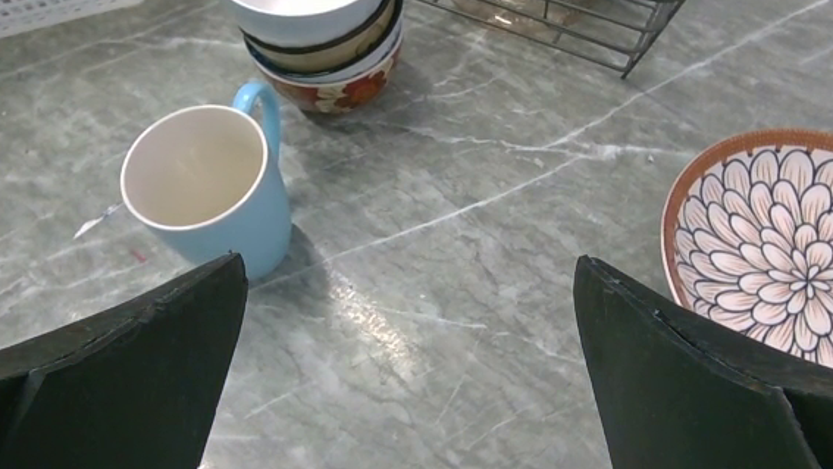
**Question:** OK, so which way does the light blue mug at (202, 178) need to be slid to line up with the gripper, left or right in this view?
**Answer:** right

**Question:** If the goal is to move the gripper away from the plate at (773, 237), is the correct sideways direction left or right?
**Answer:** left

